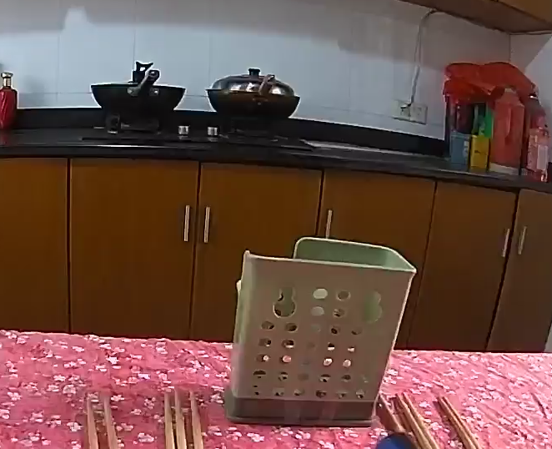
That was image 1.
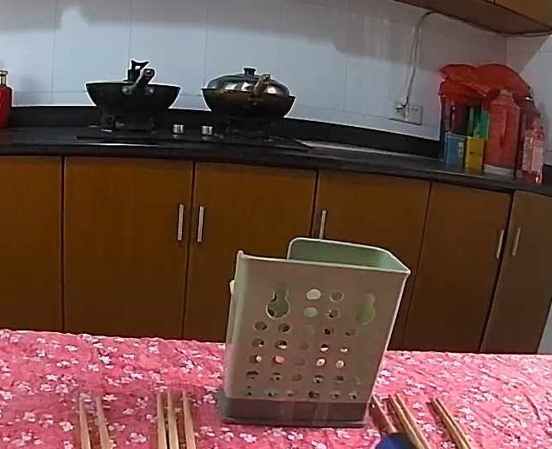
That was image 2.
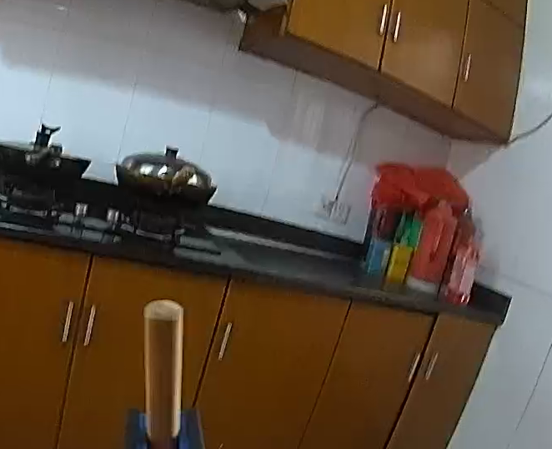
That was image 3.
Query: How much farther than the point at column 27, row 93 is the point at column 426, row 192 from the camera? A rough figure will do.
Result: approximately 0.5 metres
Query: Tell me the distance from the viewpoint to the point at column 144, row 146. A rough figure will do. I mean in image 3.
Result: approximately 1.8 metres
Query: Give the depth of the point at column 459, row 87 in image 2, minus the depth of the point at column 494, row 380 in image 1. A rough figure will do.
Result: 1.6 metres
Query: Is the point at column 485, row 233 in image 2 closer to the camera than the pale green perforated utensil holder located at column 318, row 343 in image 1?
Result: no
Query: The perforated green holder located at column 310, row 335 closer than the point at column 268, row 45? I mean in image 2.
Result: yes
